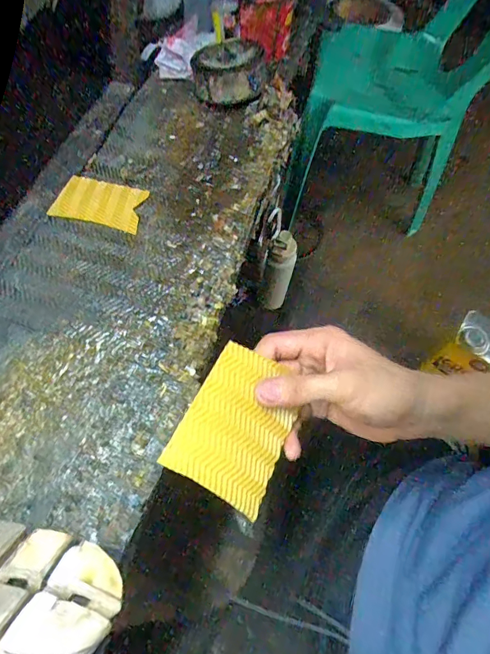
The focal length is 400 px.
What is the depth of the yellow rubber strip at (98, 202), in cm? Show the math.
Opposite edges: (52, 203), (138, 222)
Actual size ≈ 10.8 cm
Size in pixels = √((138 − 52)² + (222 − 203)²) = 88 px
Distance = focal length × actual size / size in pixels = 400 × 10.8 / 88 = 49.1 cm
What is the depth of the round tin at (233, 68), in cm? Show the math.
Opposite edges: (192, 72), (267, 72)
Actual size ≈ 10.7 cm
Size in pixels = 267 − 192 = 75 px
Distance = focal length × actual size / size in pixels = 400 × 10.7 / 75 = 57.1 cm
